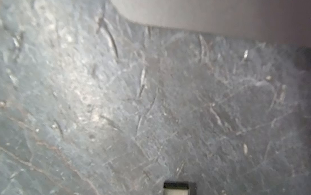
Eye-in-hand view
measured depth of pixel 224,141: 8 centimeters
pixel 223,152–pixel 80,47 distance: 7 centimeters
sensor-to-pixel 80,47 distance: 7 centimeters
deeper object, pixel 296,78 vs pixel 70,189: pixel 70,189
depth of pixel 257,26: 6 centimeters
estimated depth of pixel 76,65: 8 centimeters
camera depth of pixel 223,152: 8 centimeters
